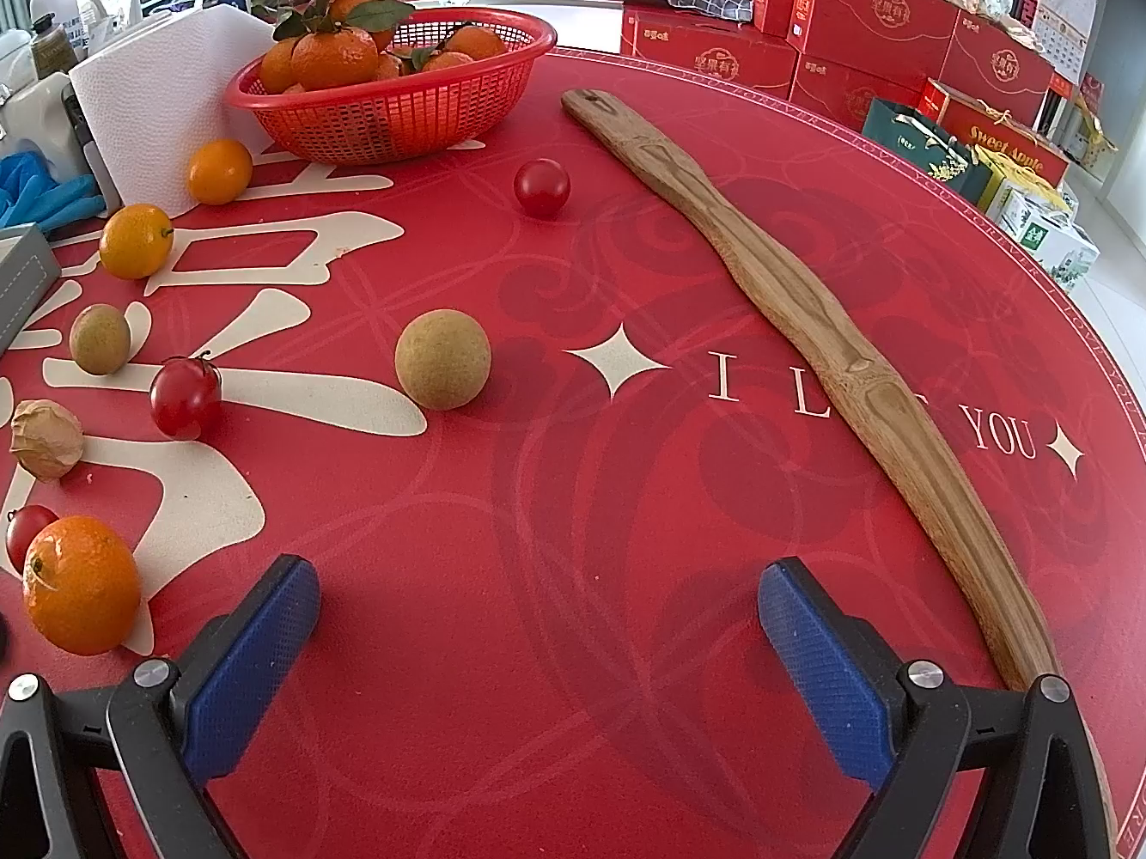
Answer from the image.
> the yellow-green fruit at pixel (444, 346) how wide
(in mm) Digits only.
24
> I'm wondering how far the small red cherry tomato at pixel (539, 184) is from the yellow-green fruit at pixel (444, 346). (in mm) Digits only.
92
